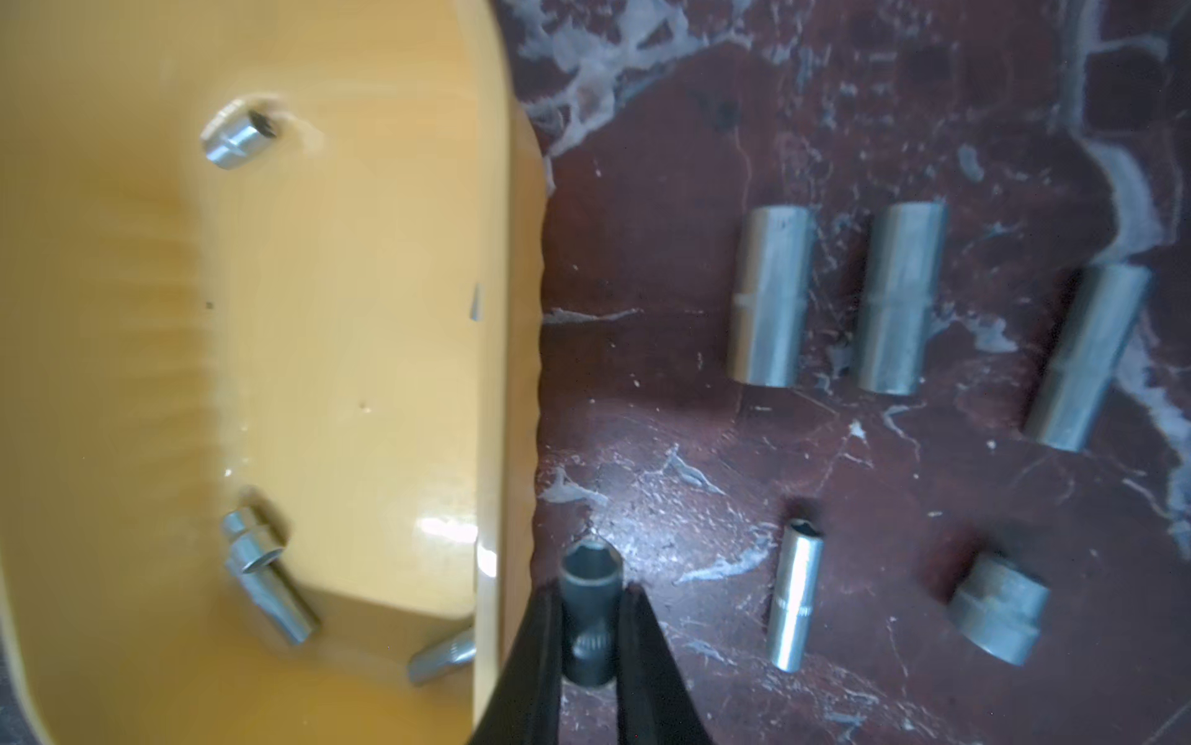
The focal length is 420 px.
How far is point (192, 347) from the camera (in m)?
0.164
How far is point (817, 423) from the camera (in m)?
0.136
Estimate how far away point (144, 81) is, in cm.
13.3
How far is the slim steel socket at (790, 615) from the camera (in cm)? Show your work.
Physical span ≈ 4.9 cm
Endpoints: (782, 669), (805, 520)
Span in the image = √((805 - 782)² + (669 - 520)²) = 151 px
Depth = focal length × physical span / span in the image = 420 × 4.9 / 151 = 13.6 cm
